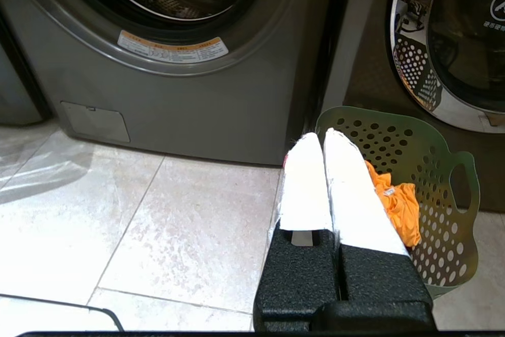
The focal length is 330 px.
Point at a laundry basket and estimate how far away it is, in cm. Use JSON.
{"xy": [401, 143], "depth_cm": 76.9}
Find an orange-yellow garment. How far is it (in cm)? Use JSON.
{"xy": [396, 197], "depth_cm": 72.9}
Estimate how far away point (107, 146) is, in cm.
95.8
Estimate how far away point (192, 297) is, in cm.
70.3
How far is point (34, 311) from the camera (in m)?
0.65
